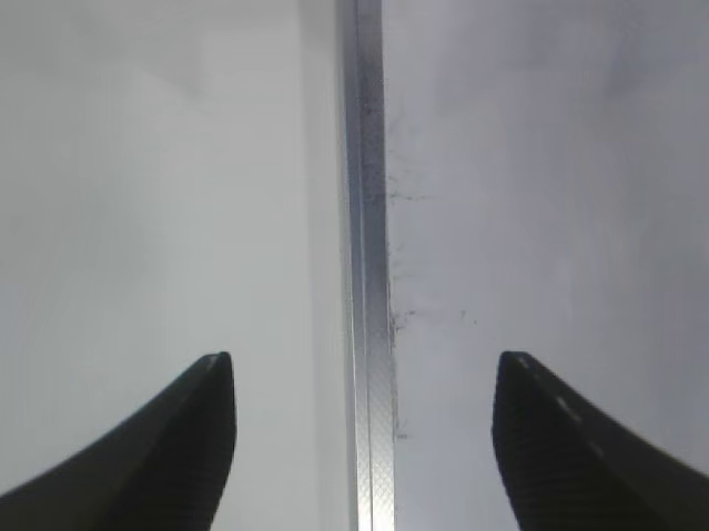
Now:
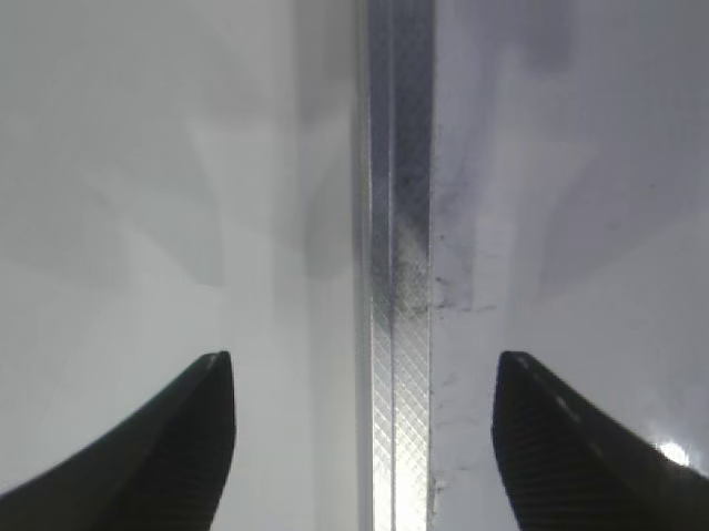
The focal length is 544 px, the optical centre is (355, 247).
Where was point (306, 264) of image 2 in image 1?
[306, 175]
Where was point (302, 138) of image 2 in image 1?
[302, 92]
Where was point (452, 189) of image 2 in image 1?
[398, 126]
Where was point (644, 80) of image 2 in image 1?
[514, 58]
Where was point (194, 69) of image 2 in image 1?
[238, 50]
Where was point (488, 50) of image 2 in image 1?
[416, 40]
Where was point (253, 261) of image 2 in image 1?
[271, 172]
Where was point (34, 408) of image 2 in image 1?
[126, 271]
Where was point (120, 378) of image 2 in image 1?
[183, 251]
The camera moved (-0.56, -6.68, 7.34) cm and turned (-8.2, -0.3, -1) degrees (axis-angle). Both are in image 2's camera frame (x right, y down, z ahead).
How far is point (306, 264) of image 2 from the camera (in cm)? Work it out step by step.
Same point in image 1: (306, 175)
Lens distortion: small
Without the rotation = (306, 175) rotated by (8.2, 0.3, 1) degrees = (309, 93)
Parallax in y = 93 − 264 = -171 px
Pixels from centre = 93 − 247 = -154 px
Depth = (focal length × move down − pixels from centre × move ahead) / parallax = (544 × (-6.68) − (-154) × 7.34) / (-171) = (-3633.92 − (-1130.36)) / (-171) = -2503.56 / (-171) = 14.6 cm
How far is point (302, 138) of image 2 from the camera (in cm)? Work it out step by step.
Same point in image 1: (302, 92)
Lens distortion: small
Without the rotation = (302, 92) rotated by (8.2, 0.3, 1) degrees = (306, 3)
Parallax in y = 3 − 138 = -135 px
Pixels from centre = 3 − 247 = -244 px
Depth = (focal length × move down − pixels from centre × move ahead) / parallax = (544 × (-6.68) − (-244) × 7.34) / (-135) = (-3633.92 − (-1790.96)) / (-135) = -1842.96 / (-135) = 13.7 cm
